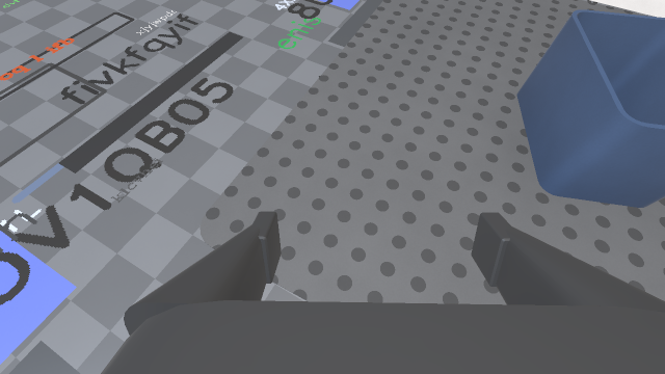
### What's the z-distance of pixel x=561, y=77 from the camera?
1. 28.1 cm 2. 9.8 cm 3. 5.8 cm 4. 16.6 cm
4. 16.6 cm

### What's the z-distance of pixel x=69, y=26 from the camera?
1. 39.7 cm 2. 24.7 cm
2. 24.7 cm

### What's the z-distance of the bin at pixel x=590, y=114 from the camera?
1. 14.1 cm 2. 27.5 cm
1. 14.1 cm

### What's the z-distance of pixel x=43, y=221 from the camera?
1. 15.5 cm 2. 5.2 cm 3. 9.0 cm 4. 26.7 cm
1. 15.5 cm

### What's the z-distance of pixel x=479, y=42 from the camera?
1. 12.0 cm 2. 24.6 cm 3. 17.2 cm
2. 24.6 cm

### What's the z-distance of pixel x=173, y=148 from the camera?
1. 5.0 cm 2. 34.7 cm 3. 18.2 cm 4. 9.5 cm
3. 18.2 cm

